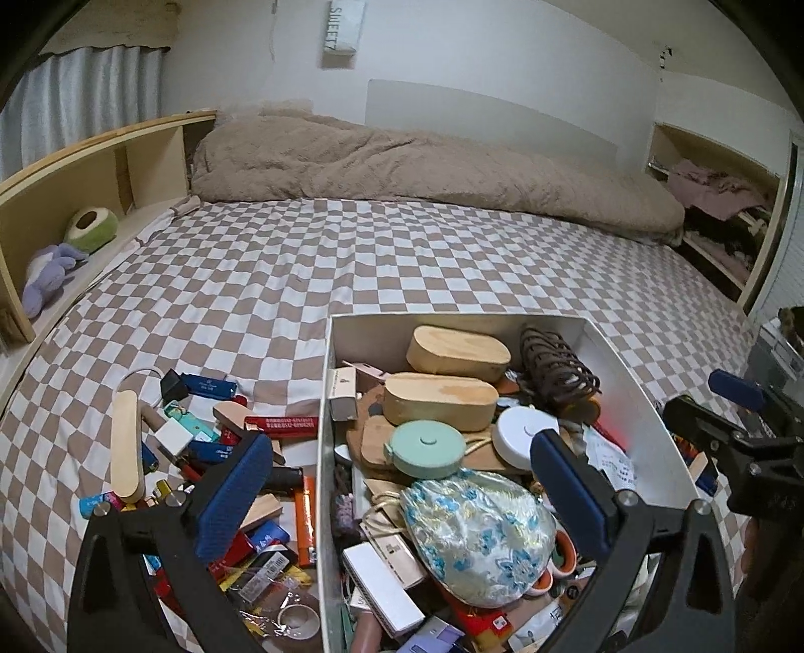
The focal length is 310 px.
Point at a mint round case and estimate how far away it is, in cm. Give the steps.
Position in the image: (427, 450)
Opposite edges: (389, 438), (462, 461)
Size in the image = √((462 − 389)² + (461 − 438)²) = 77 px
Real size ≈ 4.8 cm
Depth = focal length × real size ÷ size in the image = 310 × 4.8 ÷ 77 = 19.3 cm
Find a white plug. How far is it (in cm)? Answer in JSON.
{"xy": [174, 436], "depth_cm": 23.4}
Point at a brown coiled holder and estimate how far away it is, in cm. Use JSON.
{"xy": [556, 369], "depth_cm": 21.8}
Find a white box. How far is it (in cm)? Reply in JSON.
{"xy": [648, 417], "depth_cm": 19.6}
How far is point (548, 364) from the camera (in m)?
0.226
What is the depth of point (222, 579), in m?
0.155
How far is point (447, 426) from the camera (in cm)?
20.8
